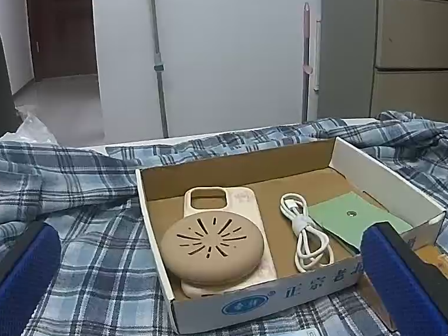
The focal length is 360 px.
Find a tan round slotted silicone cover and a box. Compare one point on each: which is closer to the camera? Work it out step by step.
Tan round slotted silicone cover: pixel (213, 246), depth ≈ 26.6 cm
Box: pixel (324, 169), depth ≈ 42.9 cm
Compare the depths: 26.6 < 42.9
Closer to the camera: tan round slotted silicone cover
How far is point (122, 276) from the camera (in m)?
0.272
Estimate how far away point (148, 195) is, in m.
0.370
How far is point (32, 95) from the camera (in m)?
3.454
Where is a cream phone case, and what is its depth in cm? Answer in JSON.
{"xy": [239, 199], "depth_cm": 35.7}
